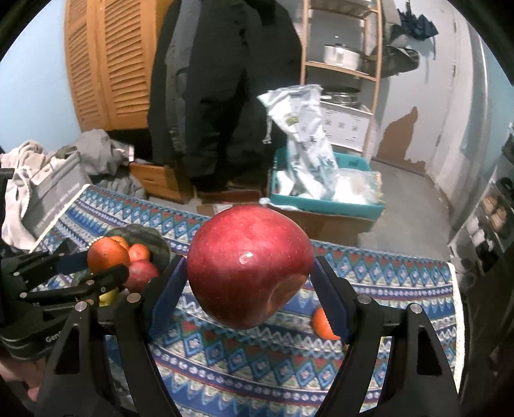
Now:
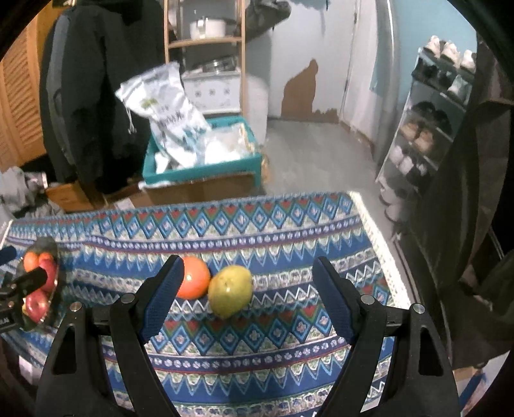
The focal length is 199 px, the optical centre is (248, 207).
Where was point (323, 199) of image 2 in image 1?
[432, 266]
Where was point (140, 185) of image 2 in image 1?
[263, 201]
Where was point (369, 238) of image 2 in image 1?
[454, 307]
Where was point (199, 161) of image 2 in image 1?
[328, 195]
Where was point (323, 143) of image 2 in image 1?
[410, 195]
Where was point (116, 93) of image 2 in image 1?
[260, 97]
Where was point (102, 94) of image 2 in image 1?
[236, 91]
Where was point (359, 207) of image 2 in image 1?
[453, 279]
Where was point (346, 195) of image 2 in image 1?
[447, 266]
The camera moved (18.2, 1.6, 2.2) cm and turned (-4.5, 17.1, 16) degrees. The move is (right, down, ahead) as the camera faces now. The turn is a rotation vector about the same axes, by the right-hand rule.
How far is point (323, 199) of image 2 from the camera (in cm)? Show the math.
Match in image 1: (432, 266)
Lens distortion: too large to triangulate
Estimated depth ≈ 38.7 cm
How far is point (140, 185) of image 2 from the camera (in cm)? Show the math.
Match in image 1: (263, 201)
Lens distortion: too large to triangulate
Estimated depth ≈ 52.7 cm
